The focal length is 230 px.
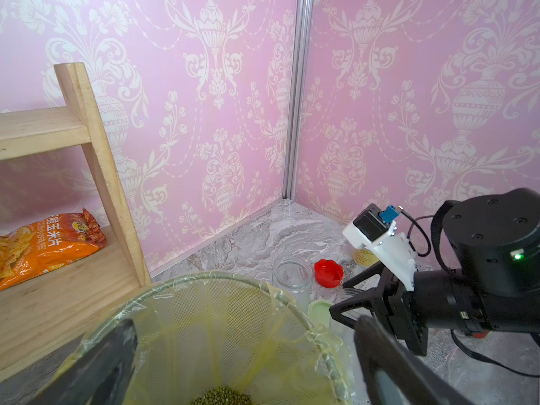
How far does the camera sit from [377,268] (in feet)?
1.099

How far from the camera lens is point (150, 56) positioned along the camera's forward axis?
1.479ft

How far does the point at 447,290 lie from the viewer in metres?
0.257

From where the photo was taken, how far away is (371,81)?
0.670 m

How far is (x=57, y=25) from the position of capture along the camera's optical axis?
33.5cm

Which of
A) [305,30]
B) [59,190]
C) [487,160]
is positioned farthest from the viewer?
[305,30]

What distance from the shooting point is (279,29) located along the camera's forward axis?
2.231ft

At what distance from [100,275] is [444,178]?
79.5cm

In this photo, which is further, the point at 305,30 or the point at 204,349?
the point at 305,30

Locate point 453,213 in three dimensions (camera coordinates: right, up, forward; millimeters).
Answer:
(172, -10, 236)

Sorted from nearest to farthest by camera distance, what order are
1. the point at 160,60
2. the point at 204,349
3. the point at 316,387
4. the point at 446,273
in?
the point at 316,387 < the point at 446,273 < the point at 204,349 < the point at 160,60

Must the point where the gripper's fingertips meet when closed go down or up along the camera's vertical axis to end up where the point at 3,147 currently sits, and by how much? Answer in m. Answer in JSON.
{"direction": "up", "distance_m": 0.091}

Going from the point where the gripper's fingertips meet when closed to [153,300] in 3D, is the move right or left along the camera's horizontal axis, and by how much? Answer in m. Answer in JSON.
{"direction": "left", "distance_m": 0.120}

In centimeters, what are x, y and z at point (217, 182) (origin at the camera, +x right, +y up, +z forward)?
(-17.0, 6.1, 70.6)

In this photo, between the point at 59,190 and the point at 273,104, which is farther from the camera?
the point at 273,104

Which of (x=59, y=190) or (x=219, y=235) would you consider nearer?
(x=59, y=190)

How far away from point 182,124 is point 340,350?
0.541m

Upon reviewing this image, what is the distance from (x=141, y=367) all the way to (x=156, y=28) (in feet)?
1.828

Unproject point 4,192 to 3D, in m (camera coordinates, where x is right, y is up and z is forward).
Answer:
(-0.467, 0.017, 0.350)

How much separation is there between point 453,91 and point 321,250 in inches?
19.15

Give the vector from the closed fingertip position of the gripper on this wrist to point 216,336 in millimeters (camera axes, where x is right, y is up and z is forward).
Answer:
(-64, -121, 209)

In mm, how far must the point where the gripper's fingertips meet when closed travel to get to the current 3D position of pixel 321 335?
148

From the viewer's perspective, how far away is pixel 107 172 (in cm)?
22.3

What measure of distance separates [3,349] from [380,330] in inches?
15.49

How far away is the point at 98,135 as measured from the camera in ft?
0.675

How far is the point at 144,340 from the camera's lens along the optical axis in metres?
0.244

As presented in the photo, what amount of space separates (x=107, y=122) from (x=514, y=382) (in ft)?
2.916
